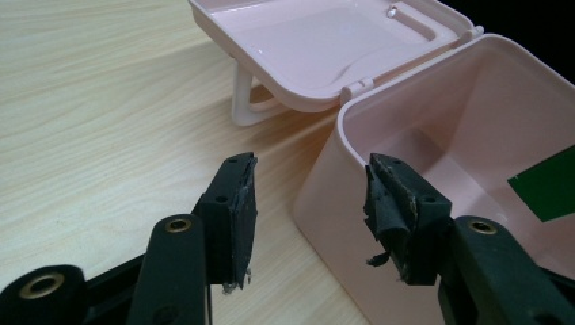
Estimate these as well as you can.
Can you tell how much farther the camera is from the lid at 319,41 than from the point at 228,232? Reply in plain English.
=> The gap is 175 mm.
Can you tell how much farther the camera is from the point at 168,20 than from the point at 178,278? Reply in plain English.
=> The gap is 301 mm.
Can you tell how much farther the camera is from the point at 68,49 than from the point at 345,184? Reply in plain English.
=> The gap is 132 mm.
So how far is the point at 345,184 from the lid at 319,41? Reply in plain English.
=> roughly 143 mm
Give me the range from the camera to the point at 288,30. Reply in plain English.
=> Somewhere near 250 mm.
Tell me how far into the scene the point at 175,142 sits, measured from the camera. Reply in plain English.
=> Approximately 273 mm.
